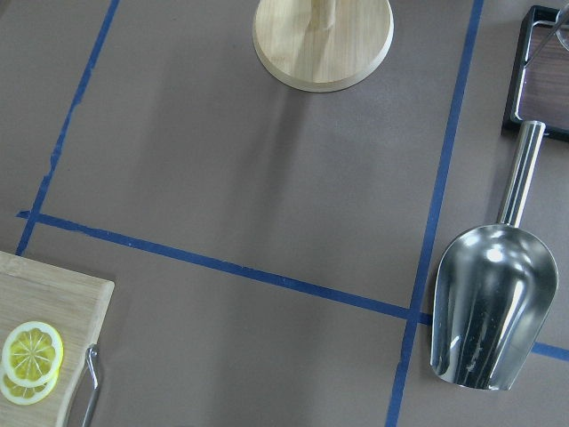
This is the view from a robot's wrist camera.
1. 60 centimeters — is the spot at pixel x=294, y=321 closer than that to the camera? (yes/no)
yes
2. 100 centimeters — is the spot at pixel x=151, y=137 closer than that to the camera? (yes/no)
yes
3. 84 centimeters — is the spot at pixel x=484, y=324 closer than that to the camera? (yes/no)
yes
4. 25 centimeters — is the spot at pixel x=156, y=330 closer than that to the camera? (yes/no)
no
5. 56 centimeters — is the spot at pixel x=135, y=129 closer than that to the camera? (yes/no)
yes
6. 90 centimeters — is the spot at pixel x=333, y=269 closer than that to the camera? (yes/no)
yes
